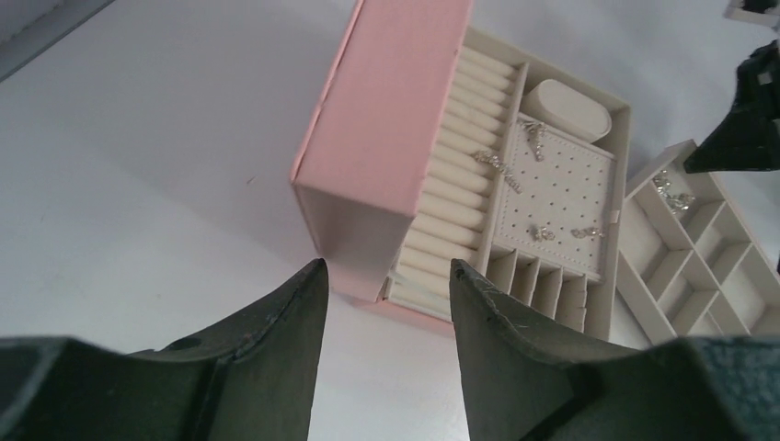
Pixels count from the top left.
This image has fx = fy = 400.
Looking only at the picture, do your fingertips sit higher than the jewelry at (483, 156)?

No.

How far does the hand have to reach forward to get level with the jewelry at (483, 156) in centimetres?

14.5 cm.

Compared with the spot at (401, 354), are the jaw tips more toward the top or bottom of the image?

Top.

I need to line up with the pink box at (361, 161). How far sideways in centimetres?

Left by 0.5 cm.

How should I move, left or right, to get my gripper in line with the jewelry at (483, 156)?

Right.

